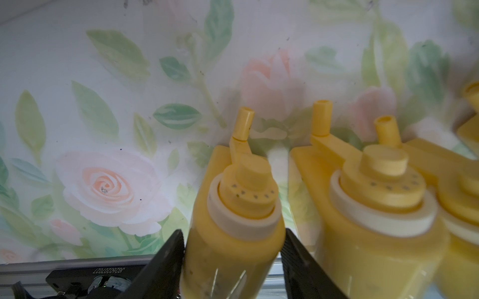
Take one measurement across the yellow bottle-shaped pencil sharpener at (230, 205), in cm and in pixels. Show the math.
Physical span ≈ 4.0 cm
Endpoints: (195, 199), (281, 215)
Span in the image = √((281 − 195)² + (215 − 199)²) = 87 px
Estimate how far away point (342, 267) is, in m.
0.072
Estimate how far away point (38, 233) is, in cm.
20.7
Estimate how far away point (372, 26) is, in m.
0.103
